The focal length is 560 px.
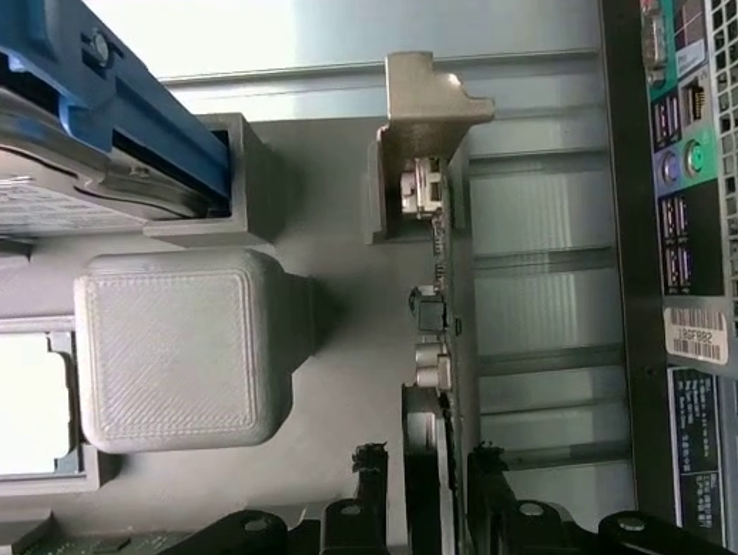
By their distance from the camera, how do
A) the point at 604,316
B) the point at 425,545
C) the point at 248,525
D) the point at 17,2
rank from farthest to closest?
the point at 604,316
the point at 425,545
the point at 248,525
the point at 17,2

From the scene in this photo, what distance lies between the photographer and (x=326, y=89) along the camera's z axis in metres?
0.23

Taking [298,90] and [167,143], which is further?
[298,90]

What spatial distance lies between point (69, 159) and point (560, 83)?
183mm

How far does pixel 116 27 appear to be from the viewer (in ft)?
0.76

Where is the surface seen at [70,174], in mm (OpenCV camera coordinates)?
(-61, -21, 119)

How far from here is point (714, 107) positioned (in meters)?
0.17

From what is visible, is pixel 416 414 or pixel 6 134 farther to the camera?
pixel 416 414

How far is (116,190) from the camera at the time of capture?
13.6 cm

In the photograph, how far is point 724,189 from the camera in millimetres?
167

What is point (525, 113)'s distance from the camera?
0.22 meters

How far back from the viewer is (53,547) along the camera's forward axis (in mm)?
211

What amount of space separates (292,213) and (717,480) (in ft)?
0.63

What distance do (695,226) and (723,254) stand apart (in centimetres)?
1.7

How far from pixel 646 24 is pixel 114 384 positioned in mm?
212

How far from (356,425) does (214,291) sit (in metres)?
0.15

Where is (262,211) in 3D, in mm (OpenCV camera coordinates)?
(-37, -23, 201)

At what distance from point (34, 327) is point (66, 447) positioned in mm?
47

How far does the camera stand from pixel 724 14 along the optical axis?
16.2 cm

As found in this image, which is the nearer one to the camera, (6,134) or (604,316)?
(6,134)

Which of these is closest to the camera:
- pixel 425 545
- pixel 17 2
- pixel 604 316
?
pixel 17 2

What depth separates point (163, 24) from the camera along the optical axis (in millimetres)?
229

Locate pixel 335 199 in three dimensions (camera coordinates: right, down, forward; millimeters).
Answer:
(-13, -30, 221)
